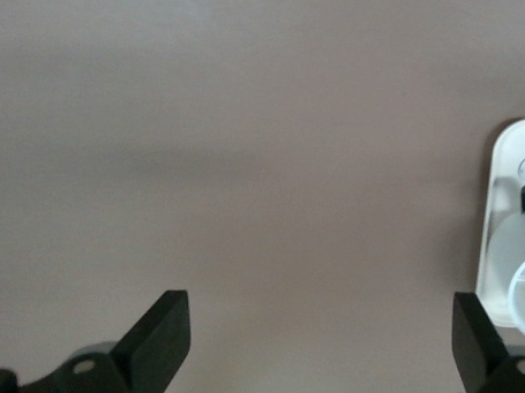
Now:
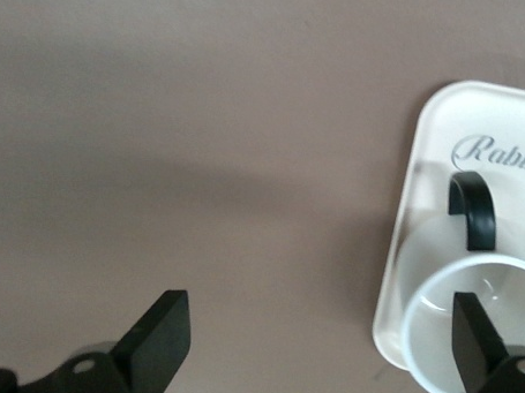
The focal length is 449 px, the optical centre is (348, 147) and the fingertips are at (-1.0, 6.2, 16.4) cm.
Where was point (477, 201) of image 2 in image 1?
out of view
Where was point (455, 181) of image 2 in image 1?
out of view
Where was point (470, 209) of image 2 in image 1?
out of view
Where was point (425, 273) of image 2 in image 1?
[516, 259]
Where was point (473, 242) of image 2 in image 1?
out of view
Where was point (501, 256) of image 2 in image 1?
out of view
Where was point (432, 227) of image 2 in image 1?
[511, 224]
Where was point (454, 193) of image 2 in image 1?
out of view
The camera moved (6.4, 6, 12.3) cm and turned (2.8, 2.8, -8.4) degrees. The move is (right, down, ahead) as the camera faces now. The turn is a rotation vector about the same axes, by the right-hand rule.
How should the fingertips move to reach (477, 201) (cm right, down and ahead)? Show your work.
In image 1: out of view, so can't triangulate
Depth ≈ 24.3 cm
Right of the camera = (x - centre x) * depth / focal length = (477 - 348) * 24.3 / 449 = 7.0 cm
Down from the camera = (y - centre y) * depth / focal length = (201 - 147) * 24.3 / 449 = 2.9 cm
Offset = (right, down, depth) - fingertips = (7.0, 2.9, 24.3) - (-1.0, 6.2, 16.4) = (8.0, -3.3, 7.9) cm
If I closed now, would that point be between the fingertips? no
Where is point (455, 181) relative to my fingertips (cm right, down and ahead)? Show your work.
In image 1: out of view, so can't triangulate
Depth ≈ 26.5 cm
Right of the camera = (x - centre x) * depth / focal length = (455 - 348) * 26.5 / 449 = 6.3 cm
Down from the camera = (y - centre y) * depth / focal length = (181 - 147) * 26.5 / 449 = 2.0 cm
Offset = (right, down, depth) - fingertips = (6.3, 2.0, 26.5) - (-1.0, 6.2, 16.4) = (7.3, -4.2, 10.1) cm
If I closed now, would that point be between the fingertips? no
